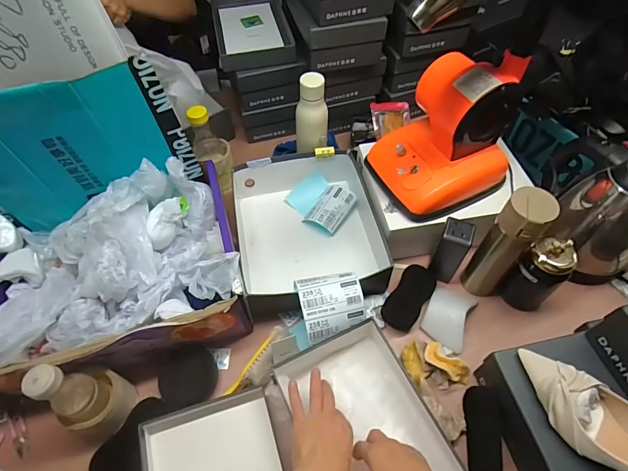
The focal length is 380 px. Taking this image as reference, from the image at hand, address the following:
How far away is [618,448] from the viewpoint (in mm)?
476

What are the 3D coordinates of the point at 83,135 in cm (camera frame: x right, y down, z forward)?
(-36.0, -15.7, 58.5)

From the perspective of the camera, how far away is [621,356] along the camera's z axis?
1.679ft

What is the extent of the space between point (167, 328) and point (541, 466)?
0.536 metres

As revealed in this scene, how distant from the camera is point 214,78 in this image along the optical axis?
99.7 cm

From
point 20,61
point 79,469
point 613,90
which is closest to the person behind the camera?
point 20,61

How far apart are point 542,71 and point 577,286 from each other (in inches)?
16.95

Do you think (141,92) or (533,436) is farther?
(141,92)

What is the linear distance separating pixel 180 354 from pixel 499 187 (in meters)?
0.639

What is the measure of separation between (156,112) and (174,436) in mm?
497

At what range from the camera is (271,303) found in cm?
73.1

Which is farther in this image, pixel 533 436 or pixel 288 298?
pixel 288 298

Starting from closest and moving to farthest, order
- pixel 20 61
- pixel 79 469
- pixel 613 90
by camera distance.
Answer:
pixel 20 61, pixel 79 469, pixel 613 90

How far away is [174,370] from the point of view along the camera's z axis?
2.028ft

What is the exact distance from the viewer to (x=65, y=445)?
57.9 centimetres

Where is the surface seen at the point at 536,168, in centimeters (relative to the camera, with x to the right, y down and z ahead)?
(49.0, -14.7, 83.7)

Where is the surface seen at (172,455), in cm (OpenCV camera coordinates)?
(-20.7, 32.0, 54.5)

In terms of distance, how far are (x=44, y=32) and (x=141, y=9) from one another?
1.570 ft

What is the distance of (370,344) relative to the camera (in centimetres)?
62.8

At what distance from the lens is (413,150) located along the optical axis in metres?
0.670

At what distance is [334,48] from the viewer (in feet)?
2.498

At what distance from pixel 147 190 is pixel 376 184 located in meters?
0.404
